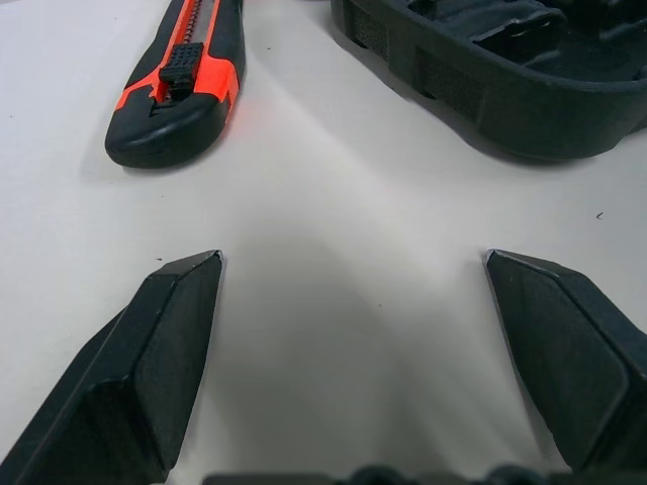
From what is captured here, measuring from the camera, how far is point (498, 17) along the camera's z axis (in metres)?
0.13

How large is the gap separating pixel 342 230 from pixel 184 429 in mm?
61

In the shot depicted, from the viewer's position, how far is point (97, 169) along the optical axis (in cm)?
13.1

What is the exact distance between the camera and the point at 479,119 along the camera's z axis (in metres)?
0.11

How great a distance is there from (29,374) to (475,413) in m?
0.10

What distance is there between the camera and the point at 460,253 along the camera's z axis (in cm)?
10.4

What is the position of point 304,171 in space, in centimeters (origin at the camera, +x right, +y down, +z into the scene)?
(-0.6, -2.3, 12.4)

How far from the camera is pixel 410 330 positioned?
9.3cm

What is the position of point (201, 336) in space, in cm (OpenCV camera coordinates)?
(-2.7, 2.0, 8.7)

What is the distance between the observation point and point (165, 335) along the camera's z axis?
67 millimetres

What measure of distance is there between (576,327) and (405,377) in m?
0.04

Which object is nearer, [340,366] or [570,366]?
[570,366]

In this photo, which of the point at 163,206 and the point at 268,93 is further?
the point at 268,93

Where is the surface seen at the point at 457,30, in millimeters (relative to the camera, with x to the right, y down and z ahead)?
(45, -73, 133)

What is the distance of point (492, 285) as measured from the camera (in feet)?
0.32

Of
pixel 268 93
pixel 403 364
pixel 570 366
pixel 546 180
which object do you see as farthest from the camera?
pixel 268 93

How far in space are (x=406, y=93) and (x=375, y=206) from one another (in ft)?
0.18

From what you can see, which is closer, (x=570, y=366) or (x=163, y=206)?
(x=570, y=366)

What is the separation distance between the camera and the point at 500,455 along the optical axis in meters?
0.08

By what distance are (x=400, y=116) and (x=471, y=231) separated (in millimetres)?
52

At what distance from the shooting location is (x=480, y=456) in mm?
78

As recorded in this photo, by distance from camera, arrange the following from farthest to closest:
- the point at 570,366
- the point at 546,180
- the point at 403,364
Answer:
the point at 546,180
the point at 403,364
the point at 570,366
